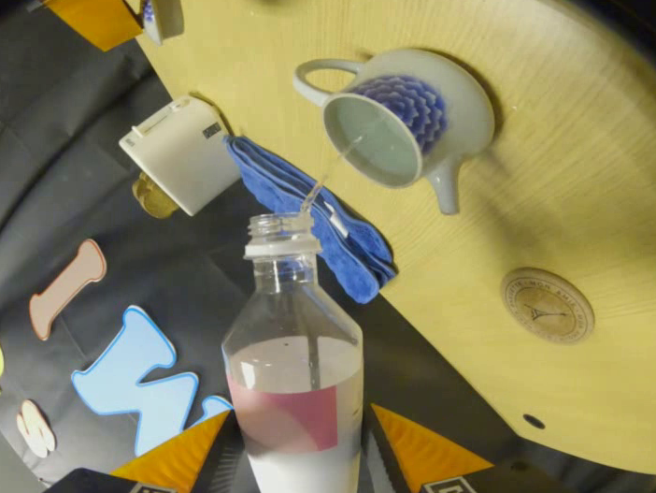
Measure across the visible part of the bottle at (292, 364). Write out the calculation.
Actual span: about 5.4 cm
Opposite edges: (225, 366), (363, 363)
Span in the image = sqrt((363 - 225)^2 + (366 - 363)^2) = 138 px
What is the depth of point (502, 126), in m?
0.11
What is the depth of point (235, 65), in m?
0.25
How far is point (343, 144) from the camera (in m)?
0.13
